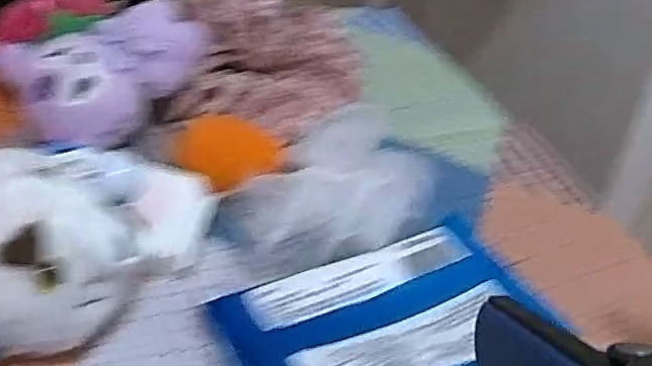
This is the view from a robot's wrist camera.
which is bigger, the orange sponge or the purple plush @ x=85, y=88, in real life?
the purple plush
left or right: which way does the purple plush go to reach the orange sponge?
right
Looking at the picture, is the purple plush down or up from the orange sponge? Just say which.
up
